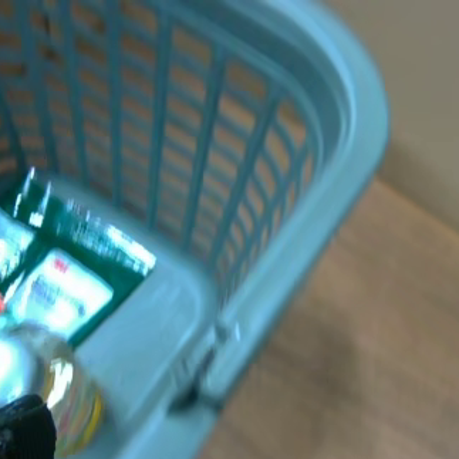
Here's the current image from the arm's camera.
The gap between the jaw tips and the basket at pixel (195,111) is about 22 centimetres.
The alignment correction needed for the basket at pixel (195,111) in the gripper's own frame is 6 centimetres to the left and 3 centimetres up.
